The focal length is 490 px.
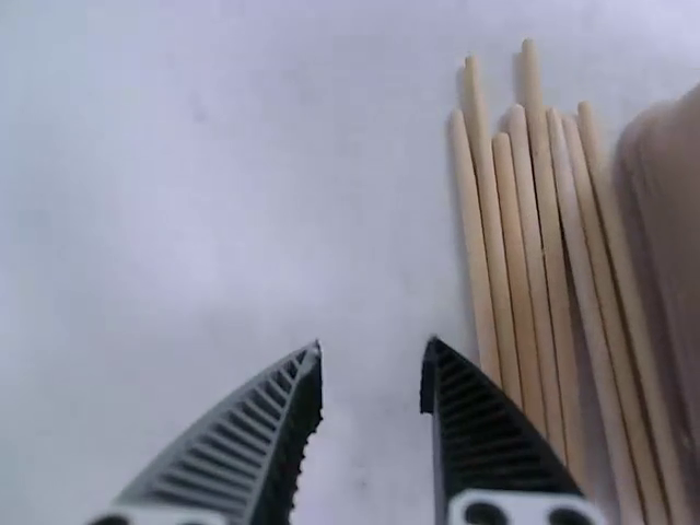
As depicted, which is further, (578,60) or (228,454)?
(578,60)

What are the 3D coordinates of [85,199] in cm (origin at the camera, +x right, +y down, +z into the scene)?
(-9.7, -2.3, 18.1)

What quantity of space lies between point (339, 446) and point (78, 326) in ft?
0.330

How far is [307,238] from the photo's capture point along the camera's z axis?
169 millimetres

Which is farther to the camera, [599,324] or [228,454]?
[599,324]

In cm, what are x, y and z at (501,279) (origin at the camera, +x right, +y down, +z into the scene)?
(4.8, 0.5, 15.8)

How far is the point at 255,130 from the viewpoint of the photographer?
177mm

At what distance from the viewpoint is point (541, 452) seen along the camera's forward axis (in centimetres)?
8.8

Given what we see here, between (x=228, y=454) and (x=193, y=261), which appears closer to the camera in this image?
(x=228, y=454)

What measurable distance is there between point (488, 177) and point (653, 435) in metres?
0.091

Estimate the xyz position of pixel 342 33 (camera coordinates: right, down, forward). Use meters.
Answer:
(-0.003, -0.083, 0.178)

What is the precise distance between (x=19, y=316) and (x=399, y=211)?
0.141 meters

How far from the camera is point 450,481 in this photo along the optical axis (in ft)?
0.271

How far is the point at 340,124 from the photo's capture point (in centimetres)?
17.3

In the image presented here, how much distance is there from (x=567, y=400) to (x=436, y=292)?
5.0cm

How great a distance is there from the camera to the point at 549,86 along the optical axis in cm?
16.6

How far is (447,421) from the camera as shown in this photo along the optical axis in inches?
3.80

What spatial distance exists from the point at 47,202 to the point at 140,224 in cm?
3.8

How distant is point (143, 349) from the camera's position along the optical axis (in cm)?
17.0

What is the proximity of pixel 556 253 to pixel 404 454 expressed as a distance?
80 millimetres

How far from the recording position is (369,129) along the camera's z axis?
17.2 centimetres
